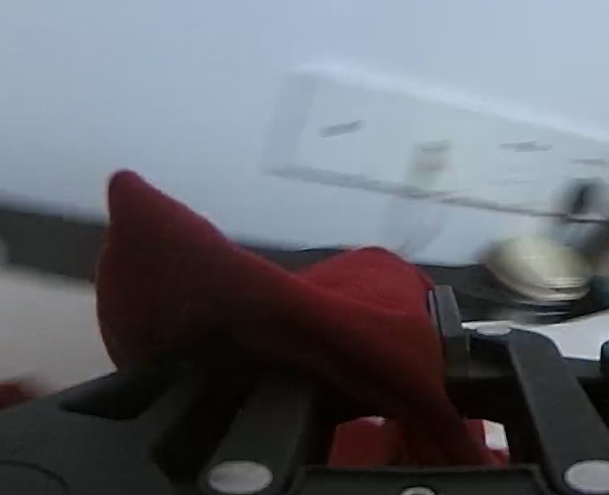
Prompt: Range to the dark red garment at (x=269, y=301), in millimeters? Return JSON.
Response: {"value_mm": 92}

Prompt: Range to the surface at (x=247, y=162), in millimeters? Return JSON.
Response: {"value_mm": 501}

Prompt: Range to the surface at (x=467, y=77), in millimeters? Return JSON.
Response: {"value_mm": 473}

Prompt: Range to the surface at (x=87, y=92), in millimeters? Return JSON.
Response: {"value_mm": 453}

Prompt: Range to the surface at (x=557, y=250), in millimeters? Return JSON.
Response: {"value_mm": 564}

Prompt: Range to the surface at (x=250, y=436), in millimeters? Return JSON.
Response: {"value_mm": 75}

